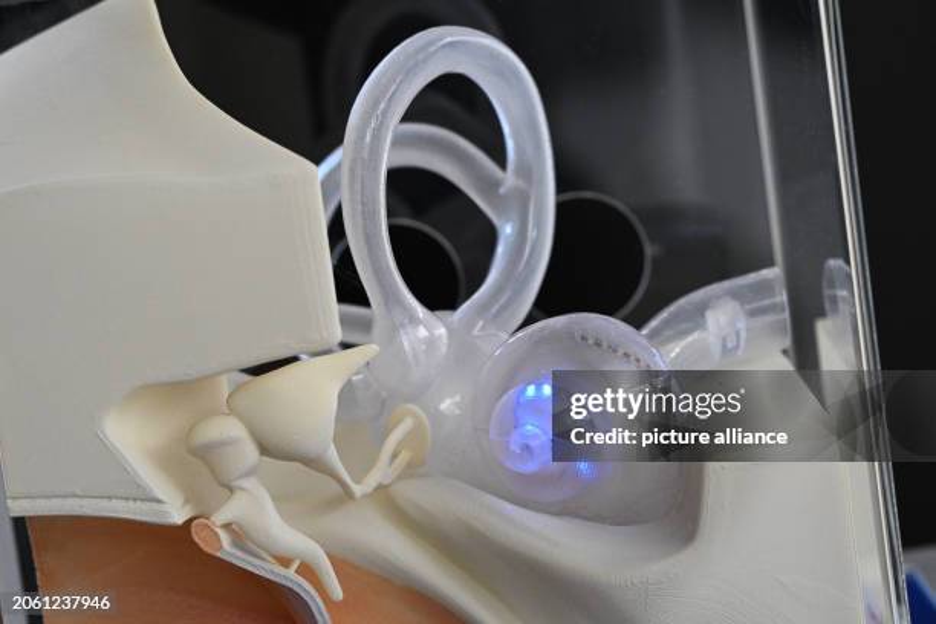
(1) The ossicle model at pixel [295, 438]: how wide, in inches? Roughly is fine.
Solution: 3 in.
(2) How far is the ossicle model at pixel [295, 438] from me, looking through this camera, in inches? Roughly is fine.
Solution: 24 in.
